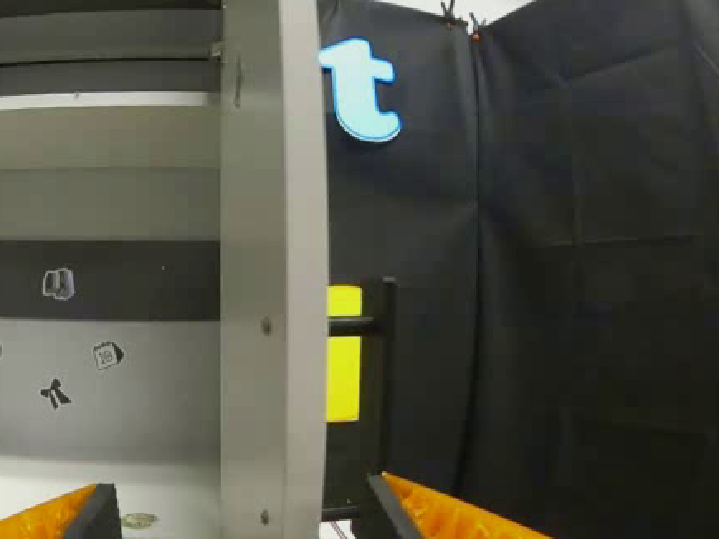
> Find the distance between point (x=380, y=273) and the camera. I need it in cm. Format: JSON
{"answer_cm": 113.6}
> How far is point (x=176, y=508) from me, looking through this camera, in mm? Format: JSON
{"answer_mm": 495}
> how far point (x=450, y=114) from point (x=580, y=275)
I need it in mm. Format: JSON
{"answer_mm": 532}
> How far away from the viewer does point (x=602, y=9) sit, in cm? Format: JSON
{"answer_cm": 93.9}
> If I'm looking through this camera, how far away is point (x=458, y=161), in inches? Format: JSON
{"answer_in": 48.4}
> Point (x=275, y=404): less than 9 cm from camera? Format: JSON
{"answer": false}
